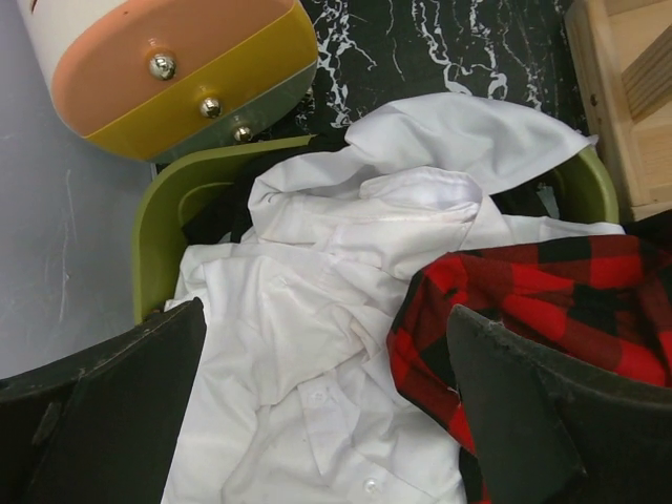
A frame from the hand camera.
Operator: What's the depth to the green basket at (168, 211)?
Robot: 0.380 m
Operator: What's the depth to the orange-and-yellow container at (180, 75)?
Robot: 0.333 m
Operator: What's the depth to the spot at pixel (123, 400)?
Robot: 0.091 m
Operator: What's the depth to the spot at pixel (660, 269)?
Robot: 0.243 m
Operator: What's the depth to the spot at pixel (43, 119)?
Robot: 0.417 m
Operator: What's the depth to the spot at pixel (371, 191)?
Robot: 0.303 m
